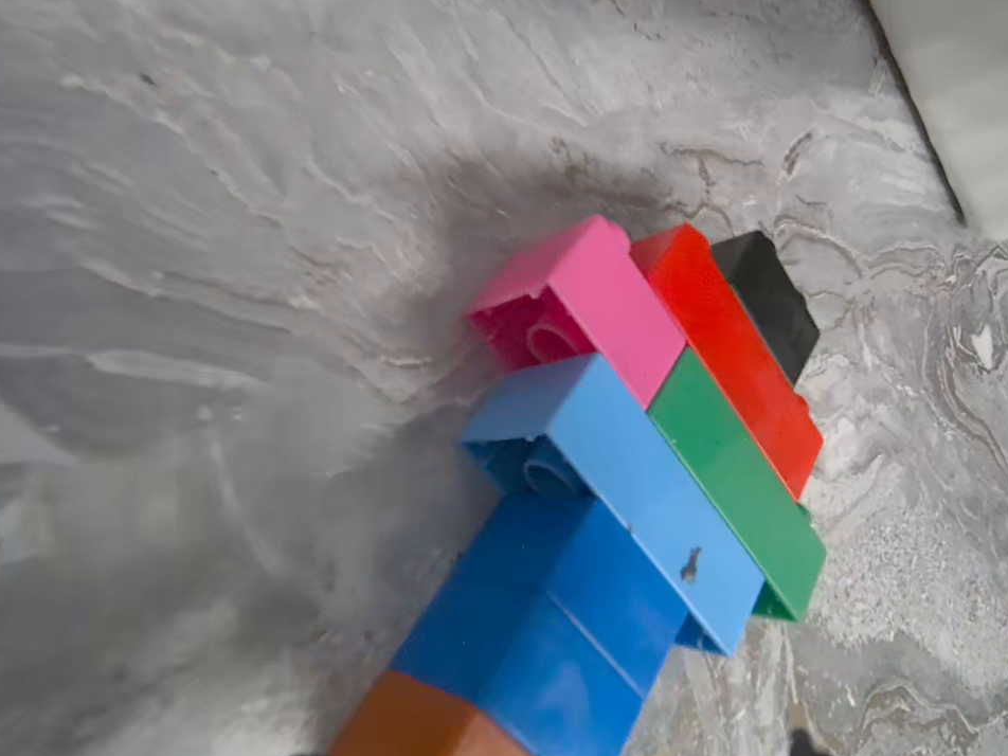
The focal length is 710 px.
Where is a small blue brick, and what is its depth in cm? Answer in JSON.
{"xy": [562, 436], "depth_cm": 12.3}
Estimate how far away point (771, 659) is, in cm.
20.0
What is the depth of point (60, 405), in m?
0.104
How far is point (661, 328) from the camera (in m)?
0.141
